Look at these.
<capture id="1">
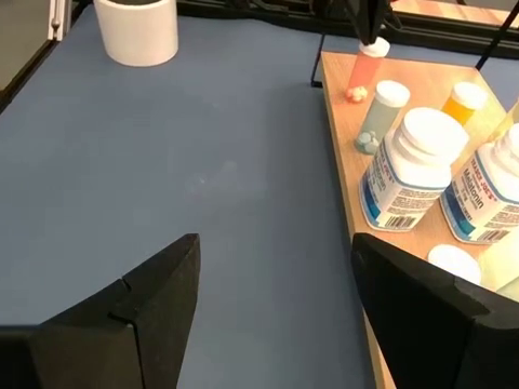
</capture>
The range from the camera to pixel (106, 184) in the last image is 31.9 cm.
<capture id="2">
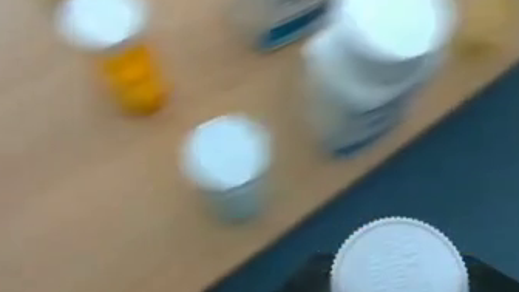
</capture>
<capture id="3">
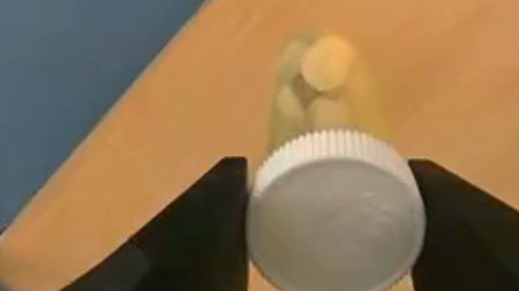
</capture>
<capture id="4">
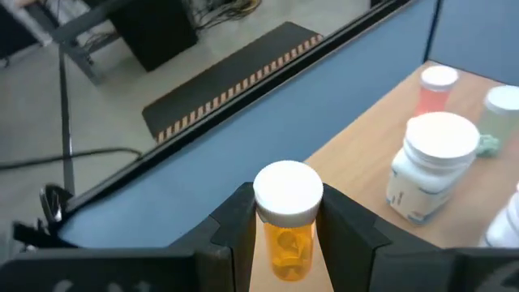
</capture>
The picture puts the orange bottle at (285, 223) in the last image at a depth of 9.1 cm.
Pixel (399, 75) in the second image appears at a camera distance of 16.7 cm.
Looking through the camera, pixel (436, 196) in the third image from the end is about 27.4 cm away.
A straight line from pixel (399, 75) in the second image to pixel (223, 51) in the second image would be 11.1 cm long.
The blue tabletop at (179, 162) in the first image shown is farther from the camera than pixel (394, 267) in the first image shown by 26.1 cm.
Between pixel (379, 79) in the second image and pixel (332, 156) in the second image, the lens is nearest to pixel (379, 79) in the second image.
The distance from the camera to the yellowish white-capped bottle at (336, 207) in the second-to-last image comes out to 9.5 cm.
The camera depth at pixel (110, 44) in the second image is 19.0 cm.
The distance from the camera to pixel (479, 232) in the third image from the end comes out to 26.6 cm.
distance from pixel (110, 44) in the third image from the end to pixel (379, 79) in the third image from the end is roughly 9.5 cm
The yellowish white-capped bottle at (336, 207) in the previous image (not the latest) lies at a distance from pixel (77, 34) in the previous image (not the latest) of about 18.4 cm.
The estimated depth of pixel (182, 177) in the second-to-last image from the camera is 21.6 cm.
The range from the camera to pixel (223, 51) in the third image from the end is 25.6 cm.
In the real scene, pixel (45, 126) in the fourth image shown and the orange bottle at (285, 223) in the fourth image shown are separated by 292.9 cm, point to point.
